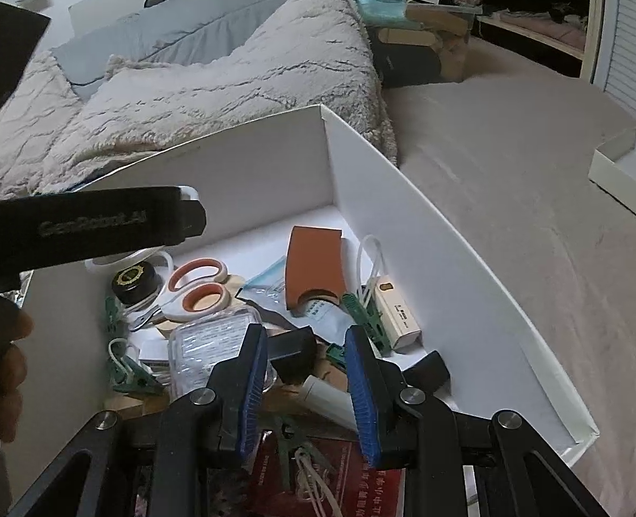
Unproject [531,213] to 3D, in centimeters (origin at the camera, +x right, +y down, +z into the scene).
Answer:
(25.7, -5.3, 33.3)

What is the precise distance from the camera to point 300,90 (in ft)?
1.225

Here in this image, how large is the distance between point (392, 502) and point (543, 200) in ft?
1.245

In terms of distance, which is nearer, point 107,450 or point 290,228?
point 107,450

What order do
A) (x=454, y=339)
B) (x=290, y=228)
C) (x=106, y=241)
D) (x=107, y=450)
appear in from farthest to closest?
(x=290, y=228) → (x=454, y=339) → (x=106, y=241) → (x=107, y=450)

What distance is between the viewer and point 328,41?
1.291ft

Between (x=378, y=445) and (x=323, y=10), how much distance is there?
1.844ft

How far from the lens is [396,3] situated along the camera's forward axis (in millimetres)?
504

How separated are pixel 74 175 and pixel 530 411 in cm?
65.4

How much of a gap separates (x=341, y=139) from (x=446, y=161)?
22.9cm

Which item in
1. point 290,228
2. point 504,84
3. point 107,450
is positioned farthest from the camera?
point 504,84

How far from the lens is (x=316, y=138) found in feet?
0.954

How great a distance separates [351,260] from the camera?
292 millimetres

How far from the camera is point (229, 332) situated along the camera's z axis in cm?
22.6

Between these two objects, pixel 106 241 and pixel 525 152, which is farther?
pixel 525 152

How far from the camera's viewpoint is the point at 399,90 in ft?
1.996

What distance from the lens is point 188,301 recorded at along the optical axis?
0.248 m

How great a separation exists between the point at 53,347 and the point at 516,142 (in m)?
0.627

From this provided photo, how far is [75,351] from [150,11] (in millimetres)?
878

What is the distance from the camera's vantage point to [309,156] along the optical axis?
0.993ft

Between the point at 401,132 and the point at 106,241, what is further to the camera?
the point at 401,132

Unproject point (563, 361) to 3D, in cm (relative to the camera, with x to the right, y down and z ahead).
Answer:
(20.8, 8.7, 21.0)

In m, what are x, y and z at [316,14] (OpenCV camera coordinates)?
(0.001, -0.390, 0.423)
